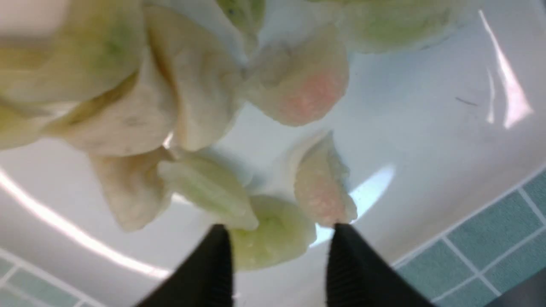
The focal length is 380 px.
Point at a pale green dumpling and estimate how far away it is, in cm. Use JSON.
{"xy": [273, 235], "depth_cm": 17.2}
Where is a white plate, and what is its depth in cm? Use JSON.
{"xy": [426, 140], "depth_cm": 16.9}
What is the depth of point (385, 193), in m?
0.182
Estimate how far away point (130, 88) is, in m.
0.117
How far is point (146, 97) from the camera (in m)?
0.114
